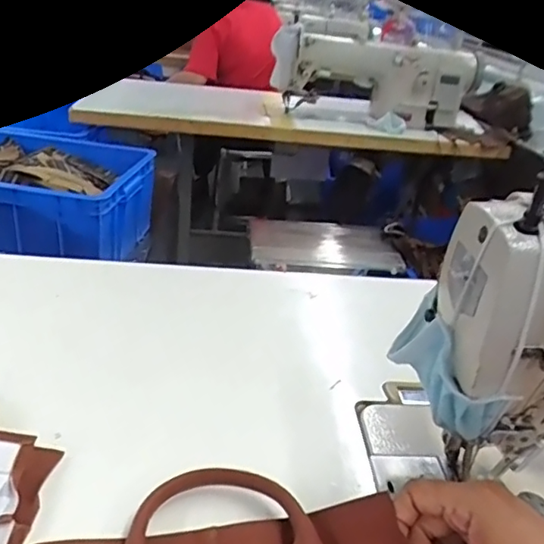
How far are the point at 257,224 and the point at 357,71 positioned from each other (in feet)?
1.676

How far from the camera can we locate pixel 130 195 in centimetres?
118.6

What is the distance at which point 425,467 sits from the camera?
44.9 centimetres

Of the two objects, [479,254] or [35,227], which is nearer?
[479,254]

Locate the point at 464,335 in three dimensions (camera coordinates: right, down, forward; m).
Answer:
(0.119, 0.039, 0.354)

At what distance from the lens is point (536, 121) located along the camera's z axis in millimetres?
2129

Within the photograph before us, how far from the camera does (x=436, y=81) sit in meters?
1.476

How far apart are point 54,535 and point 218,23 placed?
188.1 centimetres

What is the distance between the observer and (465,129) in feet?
4.946

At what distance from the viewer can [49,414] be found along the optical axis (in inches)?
17.92

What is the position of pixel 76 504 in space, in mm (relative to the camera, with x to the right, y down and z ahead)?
(-133, 158, 387)

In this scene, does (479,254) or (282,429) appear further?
(282,429)

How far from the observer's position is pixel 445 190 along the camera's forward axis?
172.2 cm

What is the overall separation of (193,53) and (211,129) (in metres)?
0.721

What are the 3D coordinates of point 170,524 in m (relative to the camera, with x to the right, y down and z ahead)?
(-0.066, 0.164, 0.371)

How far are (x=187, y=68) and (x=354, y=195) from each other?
79.8 cm

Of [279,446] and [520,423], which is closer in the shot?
[520,423]

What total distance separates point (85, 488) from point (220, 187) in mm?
2002

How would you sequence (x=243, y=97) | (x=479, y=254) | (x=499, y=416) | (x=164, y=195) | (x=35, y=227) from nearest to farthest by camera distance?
(x=479, y=254) < (x=499, y=416) < (x=35, y=227) < (x=243, y=97) < (x=164, y=195)

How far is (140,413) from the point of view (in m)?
0.476

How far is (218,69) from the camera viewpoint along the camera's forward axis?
200.2 centimetres

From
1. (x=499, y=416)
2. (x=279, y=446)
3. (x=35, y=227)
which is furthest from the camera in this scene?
(x=35, y=227)

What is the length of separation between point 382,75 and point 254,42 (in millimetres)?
561
